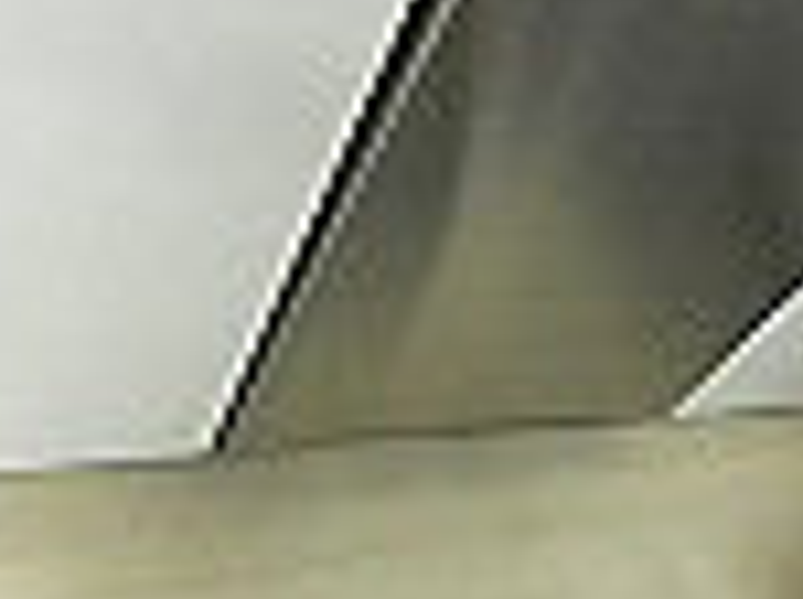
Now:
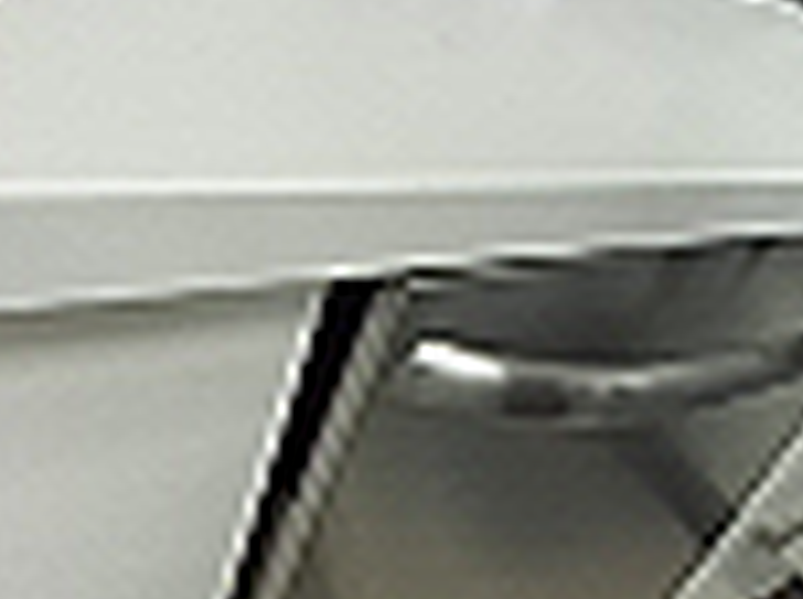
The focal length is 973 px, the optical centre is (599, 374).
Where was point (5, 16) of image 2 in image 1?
out of view
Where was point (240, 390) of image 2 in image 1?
out of view
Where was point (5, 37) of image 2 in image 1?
out of view
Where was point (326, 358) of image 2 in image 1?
out of view
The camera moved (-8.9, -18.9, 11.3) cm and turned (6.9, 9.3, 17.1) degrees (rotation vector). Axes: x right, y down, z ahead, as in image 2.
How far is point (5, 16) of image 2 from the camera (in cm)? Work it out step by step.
Same point in image 1: out of view, so can't triangulate
Depth ≈ 32.6 cm
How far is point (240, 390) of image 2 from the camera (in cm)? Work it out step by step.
Same point in image 1: out of view, so can't triangulate
Depth ≈ 40.3 cm
